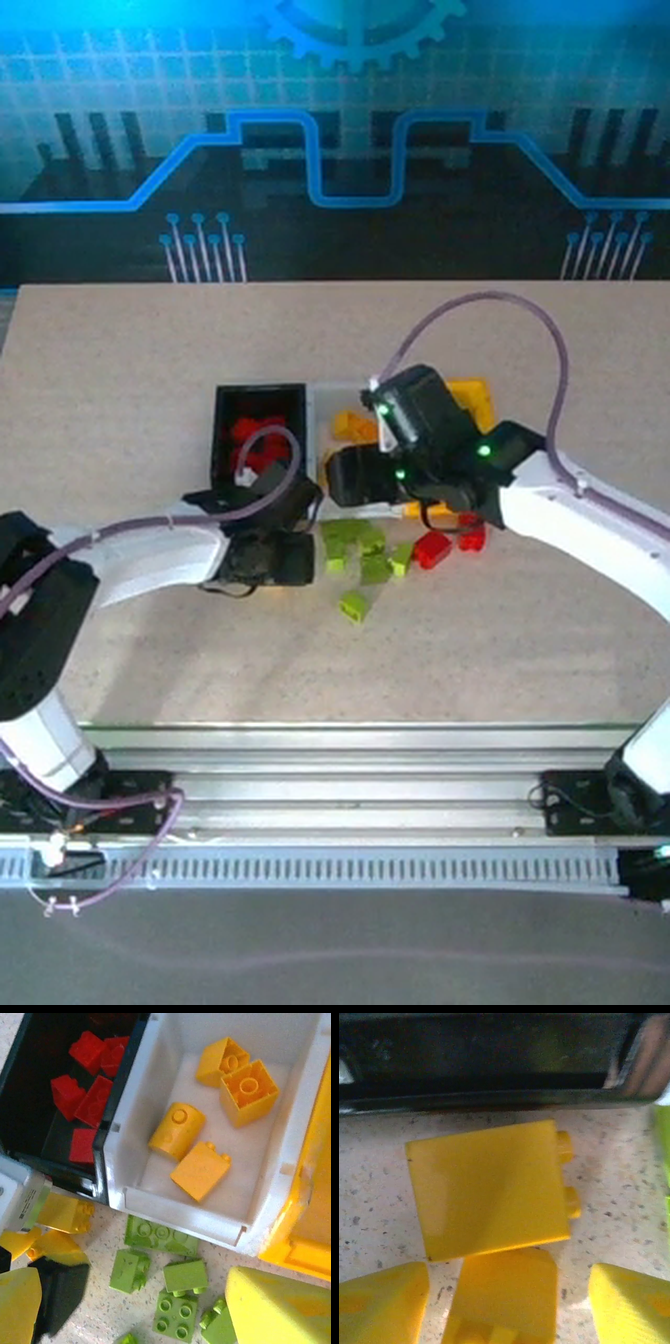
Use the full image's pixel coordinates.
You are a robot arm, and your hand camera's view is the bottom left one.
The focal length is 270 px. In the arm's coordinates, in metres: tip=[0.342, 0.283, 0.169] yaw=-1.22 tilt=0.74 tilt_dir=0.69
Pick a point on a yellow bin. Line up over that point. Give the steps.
Yellow bin: at (320, 1186)
Spot straight below the gripper: (179, 1261)
Error right in the image ≈ 0.111 m
Error up in the image ≈ 0.056 m
Image right, in the arm's axes = (cos(yaw), sin(yaw)) = (cos(-1.22), sin(-1.22)) = (0.344, -0.939)
Image up, in the arm's axes = (-sin(yaw), cos(yaw)) = (0.939, 0.344)
Move = error right × image right + error up × image up = 0.111 × (0.344, -0.939) + 0.056 × (0.939, 0.344) = (0.091, -0.085) m
New position = tip + move = (0.342, 0.283) + (0.091, -0.085) = (0.433, 0.198) m
Distance to move = √(0.091² + (-0.085)²) = 0.125 m
Lined up before moving (within 0.02 m)? 0.125 ≥ 0.02, so no
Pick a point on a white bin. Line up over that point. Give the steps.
White bin: at (134, 1130)
Spot straight below the gripper: (179, 1261)
Error right in the image ≈ -0.025 m
Error up in the image ≈ 0.098 m
Image right, in the arm's axes = (cos(yaw), sin(yaw)) = (cos(-1.22), sin(-1.22)) = (0.344, -0.939)
Image up, in the arm's axes = (-sin(yaw), cos(yaw)) = (0.939, 0.344)
Move = error right × image right + error up × image up = -0.025 × (0.344, -0.939) + 0.098 × (0.939, 0.344) = (0.083, 0.057) m
New position = tip + move = (0.342, 0.283) + (0.083, 0.057) = (0.425, 0.340) m
Distance to move = √(0.083² + 0.057²) = 0.101 m
Lined up before moving (within 0.02 m)? 0.101 ≥ 0.02, so no
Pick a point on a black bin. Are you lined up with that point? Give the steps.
Black bin: at (18, 1096)
Spot straight below the gripper: (179, 1261)
Error right in the image ≈ -0.137 m
Error up in the image ≈ 0.148 m
Image right, in the arm's axes = (cos(yaw), sin(yaw)) = (cos(-1.22), sin(-1.22)) = (0.344, -0.939)
Image up, in the arm's axes = (-sin(yaw), cos(yaw)) = (0.939, 0.344)
Move = error right × image right + error up × image up = -0.137 × (0.344, -0.939) + 0.148 × (0.939, 0.344) = (0.092, 0.180) m
New position = tip + move = (0.342, 0.283) + (0.092, 0.180) = (0.434, 0.463) m
Distance to move = √(0.092² + 0.180²) = 0.202 m
Lined up (within 0.02 m)? 0.202 ≥ 0.02, so no
